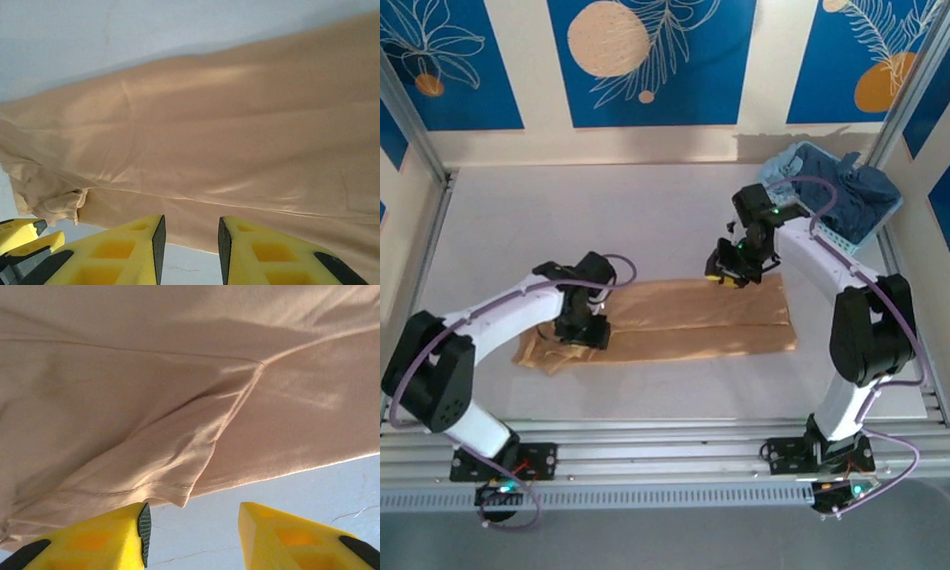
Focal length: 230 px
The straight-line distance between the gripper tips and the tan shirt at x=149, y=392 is 6.1cm.
